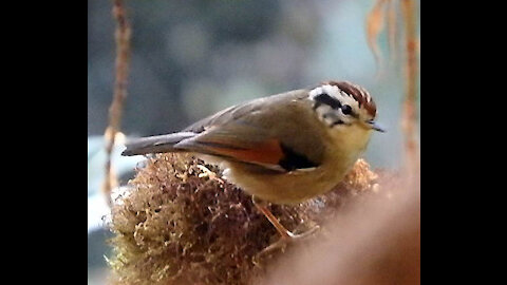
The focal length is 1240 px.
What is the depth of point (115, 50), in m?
0.52
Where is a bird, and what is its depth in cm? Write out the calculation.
Location: (280, 144)
Opposite edges: (121, 154), (383, 131)
Size in pixels = √((383 − 121)² + (154 − 131)²) = 263 px
Actual size ≈ 10.5 cm
Depth = focal length × actual size / size in pixels = 1240 × 10.5 / 263 = 49.5 cm
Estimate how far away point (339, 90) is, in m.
0.49
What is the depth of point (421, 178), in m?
0.51
